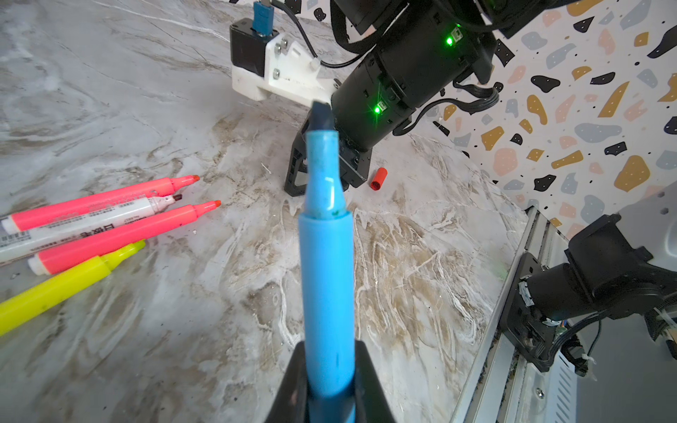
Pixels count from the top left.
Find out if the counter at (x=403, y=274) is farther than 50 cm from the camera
no
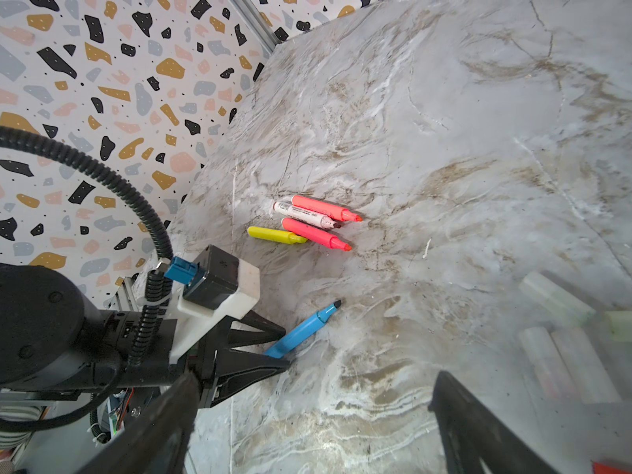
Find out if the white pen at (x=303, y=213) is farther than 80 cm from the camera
no
